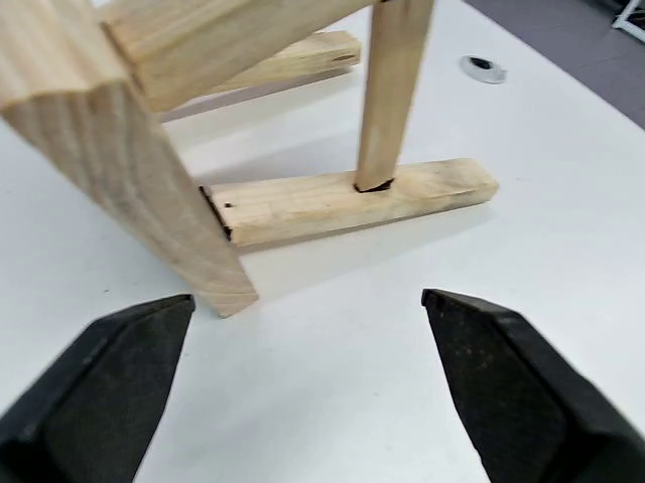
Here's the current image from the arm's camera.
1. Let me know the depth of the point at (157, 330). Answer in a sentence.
The point at (157, 330) is at a depth of 7.9 centimetres.
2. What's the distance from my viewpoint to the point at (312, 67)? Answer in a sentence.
The distance from the camera to the point at (312, 67) is 28.5 centimetres.
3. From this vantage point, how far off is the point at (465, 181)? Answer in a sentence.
Measured from the camera, the point at (465, 181) is 22.5 centimetres away.
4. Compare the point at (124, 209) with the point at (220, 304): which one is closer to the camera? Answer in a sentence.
Of the point at (124, 209) and the point at (220, 304), the shallower in depth is the point at (124, 209).
